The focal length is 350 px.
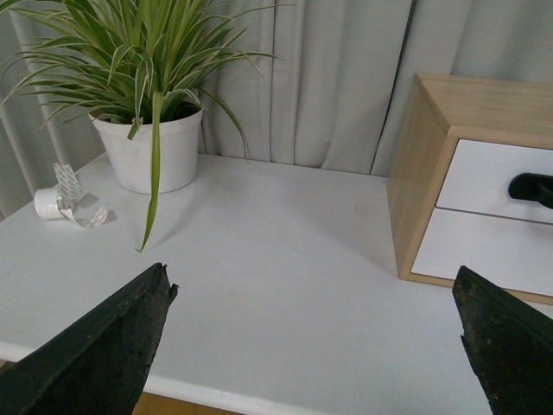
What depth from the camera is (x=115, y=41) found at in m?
0.46

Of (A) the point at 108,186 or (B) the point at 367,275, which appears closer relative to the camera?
(B) the point at 367,275

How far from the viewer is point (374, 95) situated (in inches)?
23.12

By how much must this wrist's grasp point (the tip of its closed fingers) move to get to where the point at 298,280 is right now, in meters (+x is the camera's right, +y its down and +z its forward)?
(0.020, 0.066, 0.342)

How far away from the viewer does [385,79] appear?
56.7 centimetres

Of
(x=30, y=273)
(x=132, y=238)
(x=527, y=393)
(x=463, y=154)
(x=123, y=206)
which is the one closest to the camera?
(x=527, y=393)

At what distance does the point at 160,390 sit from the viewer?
323 mm

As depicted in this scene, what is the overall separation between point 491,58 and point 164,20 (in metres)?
0.50

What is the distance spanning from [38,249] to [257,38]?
0.46 meters

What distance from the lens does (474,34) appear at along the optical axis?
521 millimetres

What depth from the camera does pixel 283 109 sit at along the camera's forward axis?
2.103 ft

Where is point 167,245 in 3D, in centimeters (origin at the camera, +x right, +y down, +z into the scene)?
(-15.4, 4.6, 48.8)

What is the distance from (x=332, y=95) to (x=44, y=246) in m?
0.51

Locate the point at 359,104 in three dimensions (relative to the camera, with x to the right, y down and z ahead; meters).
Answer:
(0.145, -0.189, 0.603)

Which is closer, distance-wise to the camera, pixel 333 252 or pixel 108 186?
pixel 333 252

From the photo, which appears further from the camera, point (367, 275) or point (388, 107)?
point (388, 107)

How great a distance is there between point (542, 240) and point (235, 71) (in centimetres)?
52.0

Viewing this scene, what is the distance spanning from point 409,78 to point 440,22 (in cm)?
8.6

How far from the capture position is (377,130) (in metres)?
0.63

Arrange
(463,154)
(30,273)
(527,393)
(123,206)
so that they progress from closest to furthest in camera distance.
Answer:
(527,393) < (463,154) < (30,273) < (123,206)

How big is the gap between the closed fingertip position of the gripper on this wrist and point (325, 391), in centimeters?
26.8

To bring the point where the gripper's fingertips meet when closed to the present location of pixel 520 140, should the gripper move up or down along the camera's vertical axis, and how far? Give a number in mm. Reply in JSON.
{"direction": "up", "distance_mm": 90}

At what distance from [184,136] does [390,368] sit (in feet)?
1.43

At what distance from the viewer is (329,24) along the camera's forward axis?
1.799 ft

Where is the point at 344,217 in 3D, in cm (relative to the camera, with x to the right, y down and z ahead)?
(11.2, 0.8, 56.7)

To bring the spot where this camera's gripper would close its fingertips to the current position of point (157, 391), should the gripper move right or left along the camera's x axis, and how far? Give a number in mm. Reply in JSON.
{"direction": "left", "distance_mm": 121}

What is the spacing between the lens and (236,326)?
38.0cm
